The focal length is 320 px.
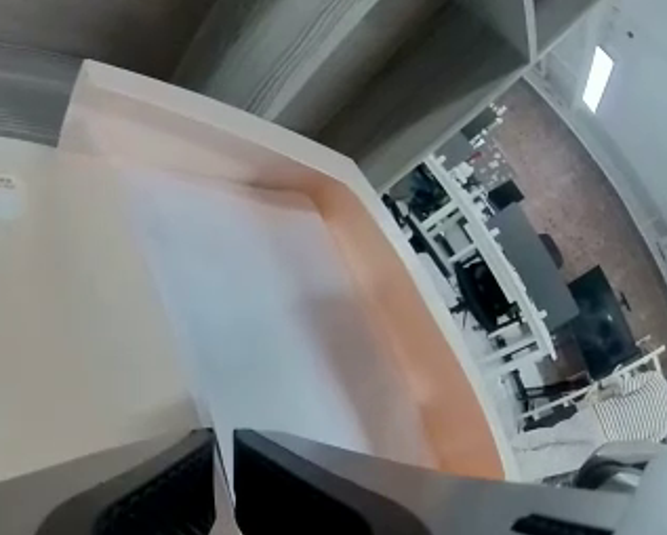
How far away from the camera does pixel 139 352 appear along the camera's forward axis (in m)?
0.11

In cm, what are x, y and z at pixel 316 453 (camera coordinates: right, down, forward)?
(-0.2, 5.8, 9.3)

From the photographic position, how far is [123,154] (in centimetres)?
14.9

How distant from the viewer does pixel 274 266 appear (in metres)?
0.21

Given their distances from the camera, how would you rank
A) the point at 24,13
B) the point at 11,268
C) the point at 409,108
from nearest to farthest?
the point at 11,268, the point at 24,13, the point at 409,108

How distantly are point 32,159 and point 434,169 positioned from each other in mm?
2290

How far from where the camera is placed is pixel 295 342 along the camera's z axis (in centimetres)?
18.5

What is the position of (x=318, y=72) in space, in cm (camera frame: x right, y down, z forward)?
(-0.6, -23.6, 36.1)

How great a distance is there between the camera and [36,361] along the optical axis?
7.6cm

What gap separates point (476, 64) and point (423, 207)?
239.6 cm

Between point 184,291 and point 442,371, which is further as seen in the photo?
point 442,371

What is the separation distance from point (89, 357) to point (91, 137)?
119 mm

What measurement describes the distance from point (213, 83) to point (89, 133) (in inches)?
4.87

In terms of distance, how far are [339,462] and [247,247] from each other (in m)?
0.14

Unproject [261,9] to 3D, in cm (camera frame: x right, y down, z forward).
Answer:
(-3.7, -18.5, 18.9)

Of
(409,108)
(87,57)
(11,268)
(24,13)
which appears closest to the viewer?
(11,268)

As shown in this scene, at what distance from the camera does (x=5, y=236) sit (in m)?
0.08

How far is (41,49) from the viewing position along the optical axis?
0.14m

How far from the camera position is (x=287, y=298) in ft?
0.66

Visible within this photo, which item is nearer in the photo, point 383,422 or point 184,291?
point 184,291

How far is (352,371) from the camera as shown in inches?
7.90

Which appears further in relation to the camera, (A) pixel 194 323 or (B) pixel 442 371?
(B) pixel 442 371

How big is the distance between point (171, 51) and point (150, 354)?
26.6 centimetres
